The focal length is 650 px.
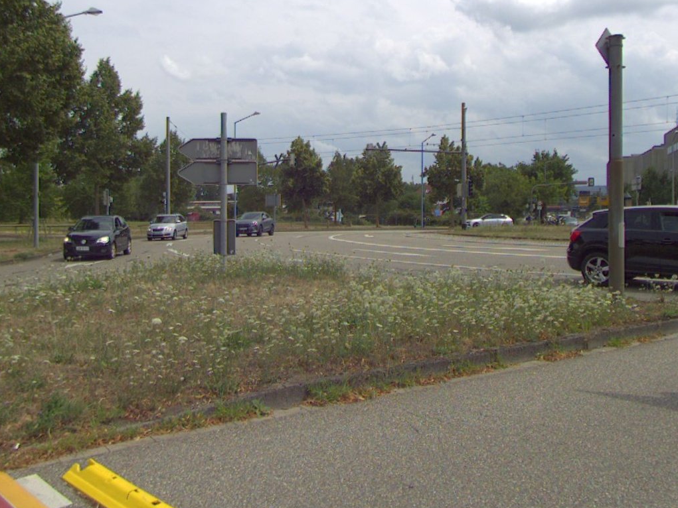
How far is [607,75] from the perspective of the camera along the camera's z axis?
31.0 feet

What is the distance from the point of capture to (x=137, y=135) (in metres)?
42.6

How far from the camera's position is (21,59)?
19.8 meters

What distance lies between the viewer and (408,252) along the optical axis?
20.4 m

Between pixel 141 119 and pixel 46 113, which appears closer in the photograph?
pixel 46 113

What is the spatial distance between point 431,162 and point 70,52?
58.8 meters

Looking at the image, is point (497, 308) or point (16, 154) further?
point (16, 154)

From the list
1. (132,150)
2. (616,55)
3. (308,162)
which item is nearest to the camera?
(616,55)

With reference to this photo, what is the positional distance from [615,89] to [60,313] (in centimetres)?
804

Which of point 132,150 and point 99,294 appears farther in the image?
point 132,150

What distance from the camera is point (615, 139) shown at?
9.54 meters

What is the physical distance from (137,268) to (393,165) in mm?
60536

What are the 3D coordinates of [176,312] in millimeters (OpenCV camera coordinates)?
(-2142, 732, 8461)

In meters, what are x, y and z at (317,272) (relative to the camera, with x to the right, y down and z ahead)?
(-0.47, 0.35, 13.21)

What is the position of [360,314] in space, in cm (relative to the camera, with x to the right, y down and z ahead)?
(21, 61, 713)

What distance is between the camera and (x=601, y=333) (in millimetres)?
7546

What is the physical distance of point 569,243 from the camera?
548 inches

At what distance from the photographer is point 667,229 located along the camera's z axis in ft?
40.8

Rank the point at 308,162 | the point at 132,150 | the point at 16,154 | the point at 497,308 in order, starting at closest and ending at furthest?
the point at 497,308, the point at 16,154, the point at 132,150, the point at 308,162

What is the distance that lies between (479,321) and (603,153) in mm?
3828

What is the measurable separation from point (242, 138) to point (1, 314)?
25.2ft

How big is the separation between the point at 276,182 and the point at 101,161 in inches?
995

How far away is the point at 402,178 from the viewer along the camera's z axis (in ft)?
249
